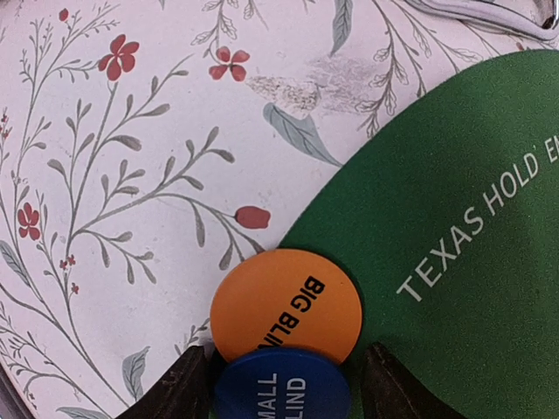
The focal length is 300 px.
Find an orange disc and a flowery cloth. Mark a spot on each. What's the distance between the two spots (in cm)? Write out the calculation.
Orange disc: at (287, 301), depth ≈ 8.9 cm
Flowery cloth: at (132, 175), depth ≈ 9.4 cm
Difference in the image plane ≈ 6.7 cm
Depth difference = 9.4 - 8.9 = 0.5 cm
Total distance = √(difference in the image plane² + depth difference²) = √(6.7² + 0.5²) = 6.7 cm
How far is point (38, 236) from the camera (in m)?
0.093
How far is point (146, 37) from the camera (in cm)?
9.4
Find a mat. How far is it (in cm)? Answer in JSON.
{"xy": [454, 219], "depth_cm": 9.4}
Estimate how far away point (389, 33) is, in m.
0.096
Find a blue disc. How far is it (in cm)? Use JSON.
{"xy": [279, 388], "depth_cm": 8.3}
